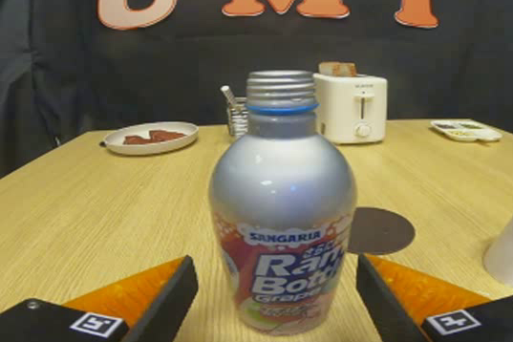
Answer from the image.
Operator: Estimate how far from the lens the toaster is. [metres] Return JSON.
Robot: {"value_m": 0.519}
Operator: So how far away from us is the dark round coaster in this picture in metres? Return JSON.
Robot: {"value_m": 0.243}
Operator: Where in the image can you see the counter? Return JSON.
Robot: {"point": [78, 219]}
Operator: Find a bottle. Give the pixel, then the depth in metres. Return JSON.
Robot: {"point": [282, 209], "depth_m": 0.110}
